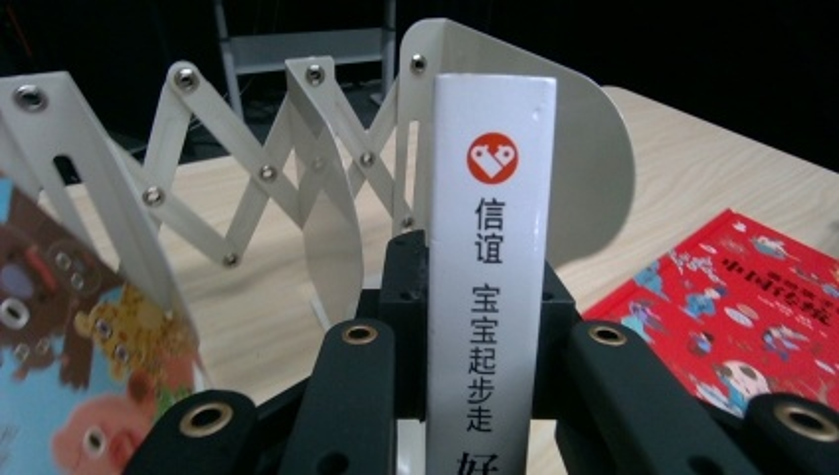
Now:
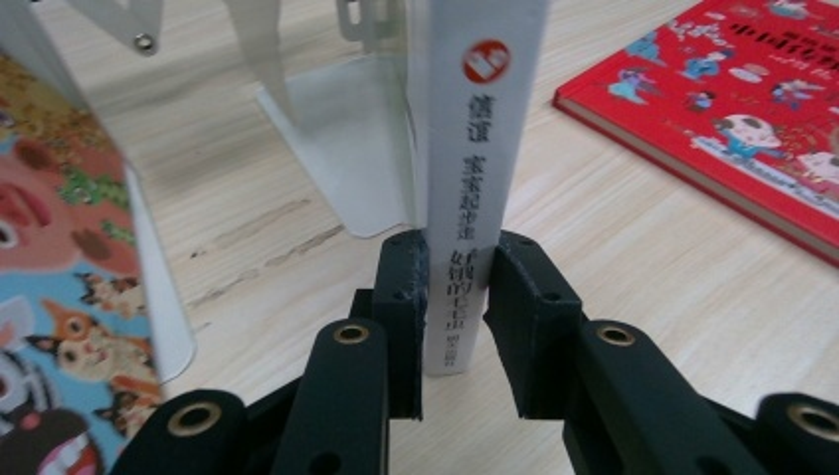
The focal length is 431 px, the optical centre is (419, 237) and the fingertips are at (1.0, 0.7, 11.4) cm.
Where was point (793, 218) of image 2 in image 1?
out of view
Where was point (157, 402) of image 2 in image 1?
out of view
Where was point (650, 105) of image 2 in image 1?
[657, 344]
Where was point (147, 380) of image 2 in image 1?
out of view
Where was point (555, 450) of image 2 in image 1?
out of view
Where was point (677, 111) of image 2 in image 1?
[682, 353]
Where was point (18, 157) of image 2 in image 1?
[130, 394]
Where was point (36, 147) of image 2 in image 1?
[141, 377]
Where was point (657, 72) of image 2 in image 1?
[662, 307]
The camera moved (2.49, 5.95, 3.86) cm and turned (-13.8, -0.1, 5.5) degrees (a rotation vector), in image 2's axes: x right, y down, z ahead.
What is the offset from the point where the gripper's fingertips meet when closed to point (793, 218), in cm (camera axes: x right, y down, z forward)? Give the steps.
Match in image 1: out of view, so can't triangulate
Depth: about 18.5 cm
Right of the camera: about 16.3 cm
Down from the camera: about -0.8 cm
From the fingertips = (right, down, depth) - fingertips = (16.3, -0.8, 18.5) - (1.0, 0.7, 11.4) = (15.3, -1.5, 7.1) cm
Between the fingers? no
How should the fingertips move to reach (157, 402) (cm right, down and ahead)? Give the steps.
Match in image 1: out of view, so can't triangulate
Depth: about 13.9 cm
Right of the camera: about -8.6 cm
Down from the camera: about 5.4 cm
From the fingertips = (right, down, depth) - fingertips = (-8.6, 5.4, 13.9) - (1.0, 0.7, 11.4) = (-9.6, 4.7, 2.5) cm
Between the fingers? no
